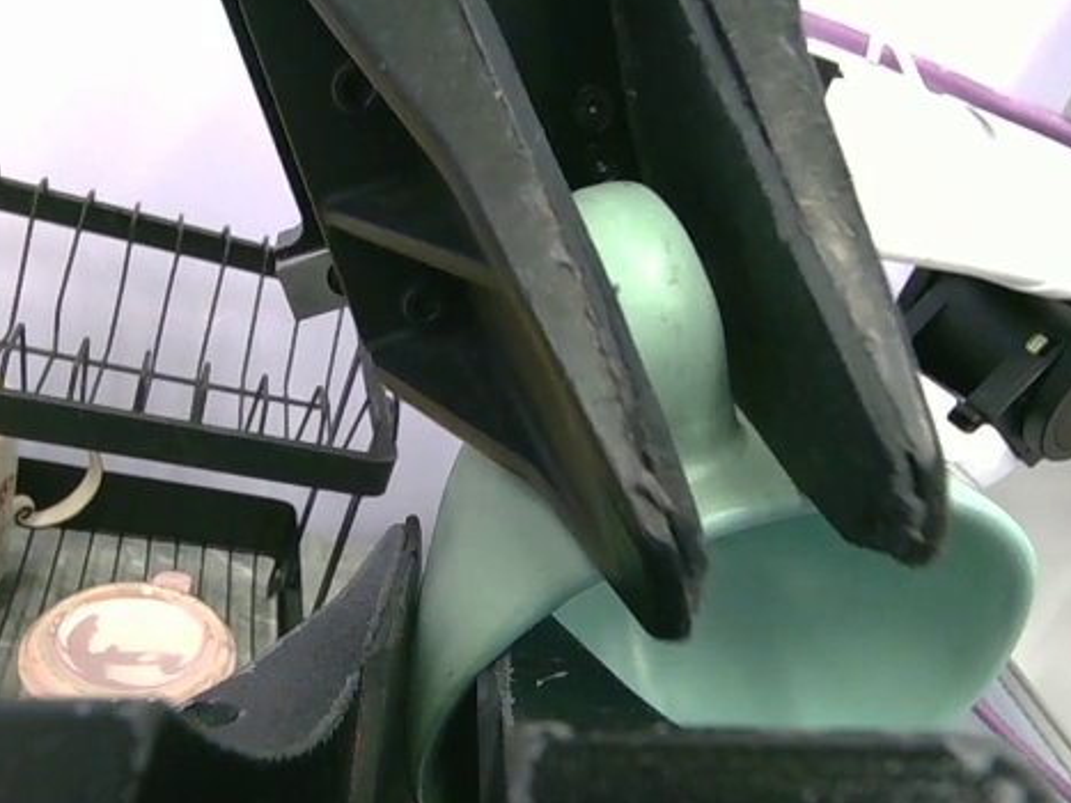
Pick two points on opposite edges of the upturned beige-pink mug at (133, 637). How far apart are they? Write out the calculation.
Actual size ≈ 8.2 cm
Opposite edges: (24, 637), (232, 637)
Size in pixels = 232 − 24 = 208 px
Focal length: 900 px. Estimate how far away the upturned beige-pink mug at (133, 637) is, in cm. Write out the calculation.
Depth = focal length × actual size ÷ size in pixels = 900 × 8.2 ÷ 208 = 35.5 cm
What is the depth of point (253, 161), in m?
0.593
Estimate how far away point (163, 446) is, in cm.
32.8
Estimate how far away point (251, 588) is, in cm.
60.7
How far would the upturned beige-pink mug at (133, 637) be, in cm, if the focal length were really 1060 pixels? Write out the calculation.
Depth = focal length × actual size ÷ size in pixels = 1060 × 8.2 ÷ 208 = 41.8 cm
